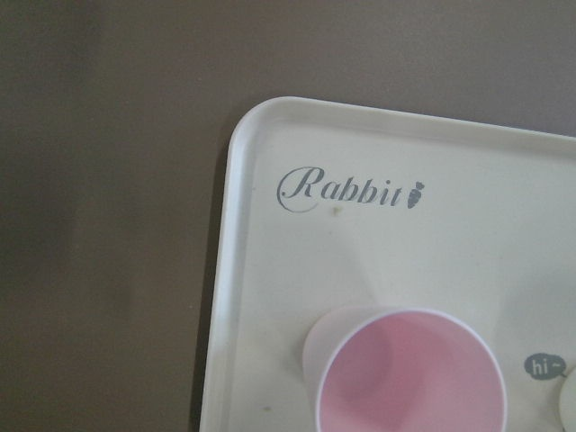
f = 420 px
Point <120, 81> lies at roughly 233 mm from the camera.
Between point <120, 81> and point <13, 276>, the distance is 119 mm.
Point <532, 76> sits 269 mm from the camera.
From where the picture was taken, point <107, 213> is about 228 mm away.
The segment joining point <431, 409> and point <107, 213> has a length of 198 mm.
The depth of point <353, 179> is 247 mm.
